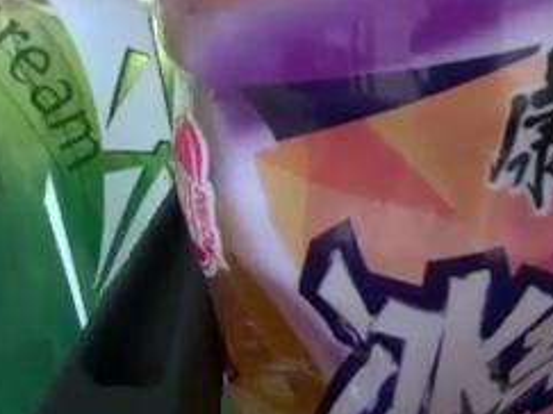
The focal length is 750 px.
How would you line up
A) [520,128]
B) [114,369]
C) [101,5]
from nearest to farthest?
1. [520,128]
2. [114,369]
3. [101,5]

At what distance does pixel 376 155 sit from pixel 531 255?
0.062ft

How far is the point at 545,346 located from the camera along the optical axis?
79mm

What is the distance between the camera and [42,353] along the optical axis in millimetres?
143

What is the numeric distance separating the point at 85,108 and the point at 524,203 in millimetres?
79

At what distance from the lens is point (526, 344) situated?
0.078 meters

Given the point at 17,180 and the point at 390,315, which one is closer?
the point at 390,315

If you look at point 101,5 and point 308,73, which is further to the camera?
point 101,5

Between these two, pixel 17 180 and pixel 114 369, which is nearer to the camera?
pixel 114 369

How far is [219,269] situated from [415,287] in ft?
0.076

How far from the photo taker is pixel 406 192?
70 mm

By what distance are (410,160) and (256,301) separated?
2.6 cm

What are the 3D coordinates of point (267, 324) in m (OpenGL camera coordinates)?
(-0.001, -0.013, -0.084)

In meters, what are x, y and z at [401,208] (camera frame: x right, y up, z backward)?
(0.012, 0.000, -0.071)

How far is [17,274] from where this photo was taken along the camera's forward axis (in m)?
0.136

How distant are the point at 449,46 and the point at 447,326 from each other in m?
0.030

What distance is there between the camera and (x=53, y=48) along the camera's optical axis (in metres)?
0.119

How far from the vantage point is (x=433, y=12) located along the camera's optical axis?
61mm

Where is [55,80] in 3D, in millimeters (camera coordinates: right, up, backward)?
(-34, 20, -121)

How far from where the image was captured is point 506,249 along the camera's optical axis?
0.072m

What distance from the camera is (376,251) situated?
73 mm

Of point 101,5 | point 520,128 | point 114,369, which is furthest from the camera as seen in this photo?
point 101,5

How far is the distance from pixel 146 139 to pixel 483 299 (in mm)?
74
